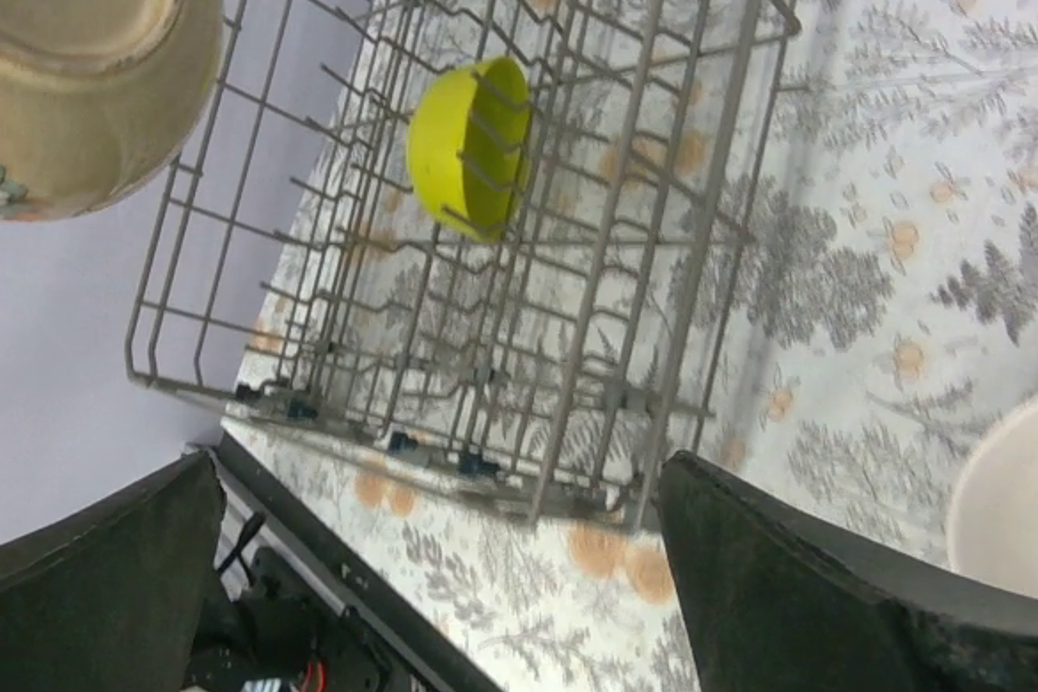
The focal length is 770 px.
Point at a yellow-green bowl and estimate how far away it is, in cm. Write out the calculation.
Position in the image: (469, 126)
Edges: (455, 227), (476, 63)
Span in the image = √((476 - 455)² + (227 - 63)²) = 165 px
Real span ≈ 9.2 cm
Distance from the camera = focal length · real span / span in the image = 770 · 9.2 / 165 = 42.9 cm
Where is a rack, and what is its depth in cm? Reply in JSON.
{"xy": [494, 369], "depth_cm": 50.3}
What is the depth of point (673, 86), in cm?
47.0
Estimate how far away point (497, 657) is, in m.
0.485
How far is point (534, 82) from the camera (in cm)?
56.7
